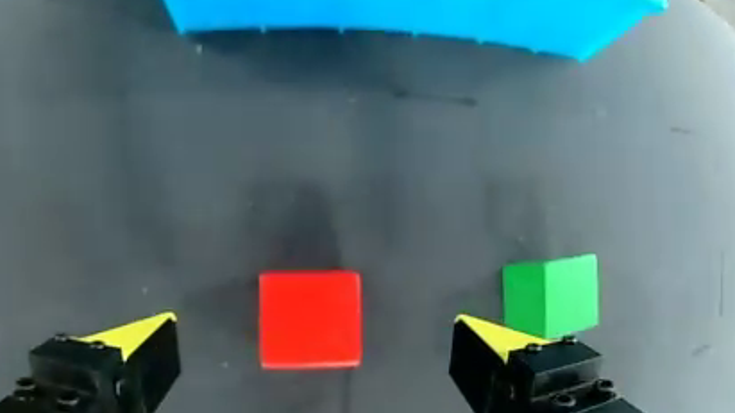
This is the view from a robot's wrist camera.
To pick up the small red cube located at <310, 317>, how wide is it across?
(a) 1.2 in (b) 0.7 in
a

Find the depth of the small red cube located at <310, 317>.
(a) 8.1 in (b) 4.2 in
b

